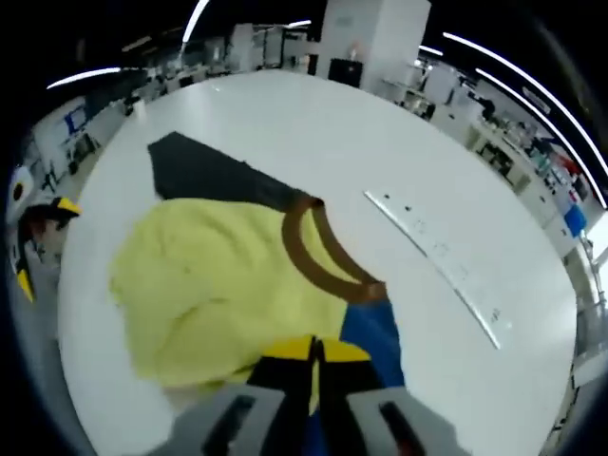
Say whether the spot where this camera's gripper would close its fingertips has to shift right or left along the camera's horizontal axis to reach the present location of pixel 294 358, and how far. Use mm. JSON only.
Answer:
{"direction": "left", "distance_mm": 20}

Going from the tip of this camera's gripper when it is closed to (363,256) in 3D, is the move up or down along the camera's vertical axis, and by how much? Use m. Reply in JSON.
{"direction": "up", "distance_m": 0.043}

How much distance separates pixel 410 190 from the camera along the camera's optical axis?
291 mm

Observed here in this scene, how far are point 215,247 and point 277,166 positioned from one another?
0.16 meters

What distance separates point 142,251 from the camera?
175 mm

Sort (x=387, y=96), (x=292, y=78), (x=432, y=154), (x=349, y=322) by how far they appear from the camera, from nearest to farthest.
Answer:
(x=349, y=322), (x=432, y=154), (x=292, y=78), (x=387, y=96)

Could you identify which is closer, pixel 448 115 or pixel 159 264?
pixel 159 264

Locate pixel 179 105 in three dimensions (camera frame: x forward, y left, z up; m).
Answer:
(0.526, 0.544, 0.563)

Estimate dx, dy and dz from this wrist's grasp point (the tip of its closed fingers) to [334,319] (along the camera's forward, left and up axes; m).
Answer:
(0.032, -0.007, -0.008)

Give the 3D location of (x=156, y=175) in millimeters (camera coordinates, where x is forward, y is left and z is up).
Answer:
(262, 282, 125)

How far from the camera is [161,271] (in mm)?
167

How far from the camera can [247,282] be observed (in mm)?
174

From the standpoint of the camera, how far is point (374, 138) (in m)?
0.39

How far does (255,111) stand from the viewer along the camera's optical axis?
43.0cm

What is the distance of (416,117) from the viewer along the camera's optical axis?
0.59m

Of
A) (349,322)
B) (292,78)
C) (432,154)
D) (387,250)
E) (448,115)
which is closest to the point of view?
(349,322)

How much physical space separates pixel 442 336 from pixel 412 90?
7.362 feet

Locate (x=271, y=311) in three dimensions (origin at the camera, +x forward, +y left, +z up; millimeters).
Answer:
(162, 36, -57)

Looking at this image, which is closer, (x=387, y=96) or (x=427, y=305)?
(x=427, y=305)

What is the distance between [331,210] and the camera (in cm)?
24.5

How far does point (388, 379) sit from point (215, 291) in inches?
6.84

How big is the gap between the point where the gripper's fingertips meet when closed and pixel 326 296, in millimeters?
44

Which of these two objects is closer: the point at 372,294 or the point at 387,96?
the point at 372,294

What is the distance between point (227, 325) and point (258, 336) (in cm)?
2.9

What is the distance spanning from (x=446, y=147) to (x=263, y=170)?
54.0 cm

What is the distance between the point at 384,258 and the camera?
0.21 m

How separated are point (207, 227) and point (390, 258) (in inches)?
8.27
